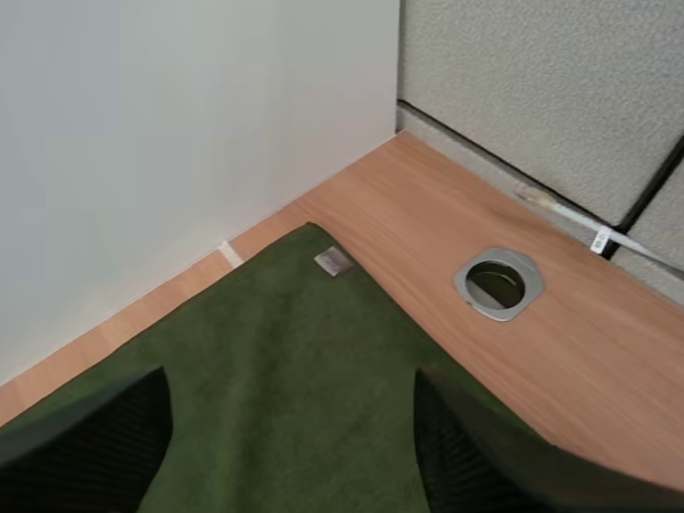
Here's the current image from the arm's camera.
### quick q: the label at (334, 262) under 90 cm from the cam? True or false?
true

